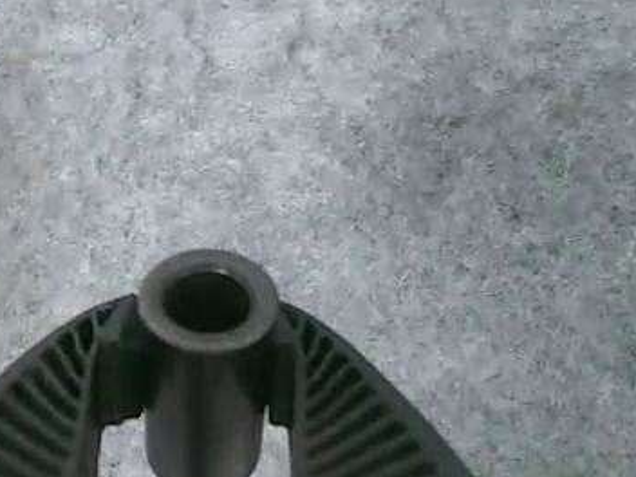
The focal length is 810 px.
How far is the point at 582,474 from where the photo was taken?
0.699ft

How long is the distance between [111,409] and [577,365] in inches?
5.49

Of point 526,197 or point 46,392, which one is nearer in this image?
point 46,392

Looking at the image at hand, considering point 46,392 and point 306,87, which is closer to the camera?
point 46,392

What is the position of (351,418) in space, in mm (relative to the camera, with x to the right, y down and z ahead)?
(4, 23, 105)

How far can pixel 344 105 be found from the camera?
23.9 centimetres

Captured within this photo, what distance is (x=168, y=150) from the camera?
248mm

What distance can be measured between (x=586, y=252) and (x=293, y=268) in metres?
0.078

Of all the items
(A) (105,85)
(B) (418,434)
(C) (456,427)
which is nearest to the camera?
(B) (418,434)

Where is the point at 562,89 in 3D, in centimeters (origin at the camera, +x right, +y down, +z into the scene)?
(6.7, -4.1, 22.7)

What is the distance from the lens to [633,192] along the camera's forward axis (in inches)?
8.66

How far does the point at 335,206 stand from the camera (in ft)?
0.771

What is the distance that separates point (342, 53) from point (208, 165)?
5.2 cm

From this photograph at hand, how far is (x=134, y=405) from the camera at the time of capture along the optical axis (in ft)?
0.396

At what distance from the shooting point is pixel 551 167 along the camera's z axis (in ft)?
0.738

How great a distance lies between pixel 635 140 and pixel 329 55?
0.285 feet

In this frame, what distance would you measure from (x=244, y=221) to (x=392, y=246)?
44mm

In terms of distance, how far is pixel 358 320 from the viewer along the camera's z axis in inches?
9.02

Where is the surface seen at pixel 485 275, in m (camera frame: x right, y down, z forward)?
(0.045, 0.010, 0.224)

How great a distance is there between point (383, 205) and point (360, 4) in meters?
0.062

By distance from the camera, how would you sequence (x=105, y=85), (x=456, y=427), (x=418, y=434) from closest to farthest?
(x=418, y=434)
(x=456, y=427)
(x=105, y=85)

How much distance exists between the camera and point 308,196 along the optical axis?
0.237 m

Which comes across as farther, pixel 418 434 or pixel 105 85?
pixel 105 85
